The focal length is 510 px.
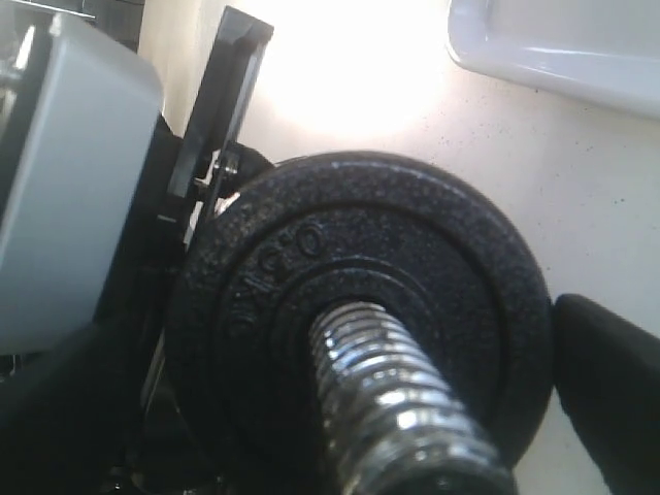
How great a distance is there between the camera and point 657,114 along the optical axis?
0.175 metres

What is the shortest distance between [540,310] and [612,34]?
14.8cm

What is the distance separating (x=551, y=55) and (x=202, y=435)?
0.204m

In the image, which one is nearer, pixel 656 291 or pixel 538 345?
pixel 538 345

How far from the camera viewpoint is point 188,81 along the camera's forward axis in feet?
3.363

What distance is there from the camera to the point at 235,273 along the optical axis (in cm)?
9.5

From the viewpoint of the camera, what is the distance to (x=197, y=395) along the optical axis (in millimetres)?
97

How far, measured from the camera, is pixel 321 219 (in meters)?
0.095

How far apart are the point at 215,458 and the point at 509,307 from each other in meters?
0.063

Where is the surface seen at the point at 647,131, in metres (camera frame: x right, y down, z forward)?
(0.111, -0.032, 0.180)

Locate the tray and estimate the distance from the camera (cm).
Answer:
(557, 53), 21.7 cm

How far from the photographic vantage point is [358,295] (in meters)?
0.096

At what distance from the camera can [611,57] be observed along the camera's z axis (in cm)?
19.4

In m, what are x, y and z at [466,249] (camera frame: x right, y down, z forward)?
(0.026, 0.005, 0.096)

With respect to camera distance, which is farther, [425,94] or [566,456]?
[425,94]

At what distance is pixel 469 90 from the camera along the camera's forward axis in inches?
10.48

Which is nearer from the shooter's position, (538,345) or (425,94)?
(538,345)

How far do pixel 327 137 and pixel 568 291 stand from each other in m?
0.254
